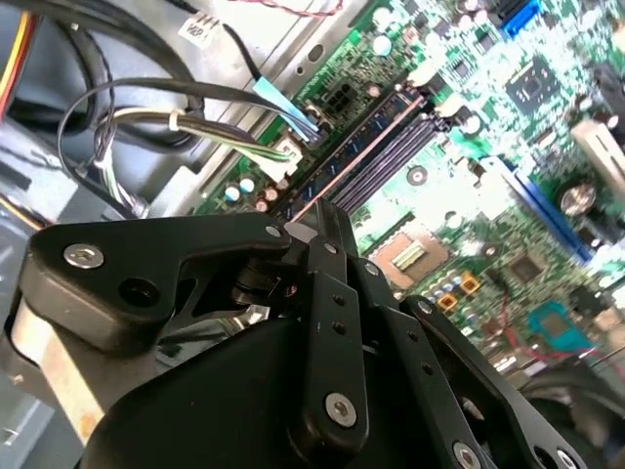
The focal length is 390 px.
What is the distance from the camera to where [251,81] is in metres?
0.20

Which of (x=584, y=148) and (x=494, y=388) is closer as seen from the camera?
(x=494, y=388)

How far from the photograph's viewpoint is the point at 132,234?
0.264 ft

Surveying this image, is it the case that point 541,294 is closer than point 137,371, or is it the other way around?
point 137,371

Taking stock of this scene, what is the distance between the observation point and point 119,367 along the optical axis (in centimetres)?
6.5

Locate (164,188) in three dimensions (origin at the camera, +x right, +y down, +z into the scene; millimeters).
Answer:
(-85, -27, 224)

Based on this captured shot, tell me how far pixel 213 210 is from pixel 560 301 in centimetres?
24.1

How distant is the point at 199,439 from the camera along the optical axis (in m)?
0.06

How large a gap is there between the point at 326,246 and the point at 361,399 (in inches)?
2.55

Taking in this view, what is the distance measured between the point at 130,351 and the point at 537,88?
0.720ft

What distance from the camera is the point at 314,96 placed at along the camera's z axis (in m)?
0.20

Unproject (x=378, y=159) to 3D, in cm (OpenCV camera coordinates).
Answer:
(3.6, -4.0, 20.8)

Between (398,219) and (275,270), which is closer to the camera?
(275,270)

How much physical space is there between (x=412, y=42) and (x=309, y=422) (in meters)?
0.18

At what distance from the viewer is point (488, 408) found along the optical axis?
0.297ft

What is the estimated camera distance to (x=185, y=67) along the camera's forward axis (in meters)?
0.17

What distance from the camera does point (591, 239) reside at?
234 mm

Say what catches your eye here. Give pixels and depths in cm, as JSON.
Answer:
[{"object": "ram", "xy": [357, 157], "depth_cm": 17.4}]
